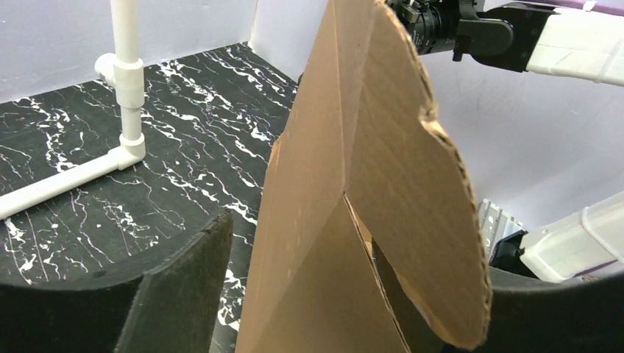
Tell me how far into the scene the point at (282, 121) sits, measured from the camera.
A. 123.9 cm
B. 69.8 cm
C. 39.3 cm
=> B
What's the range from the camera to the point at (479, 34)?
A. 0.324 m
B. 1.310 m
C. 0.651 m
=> A
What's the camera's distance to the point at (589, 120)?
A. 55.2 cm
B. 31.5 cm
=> A
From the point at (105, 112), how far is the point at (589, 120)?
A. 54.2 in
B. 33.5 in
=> B
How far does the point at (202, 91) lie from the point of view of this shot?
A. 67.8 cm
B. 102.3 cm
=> A
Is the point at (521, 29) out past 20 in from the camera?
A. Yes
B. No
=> B
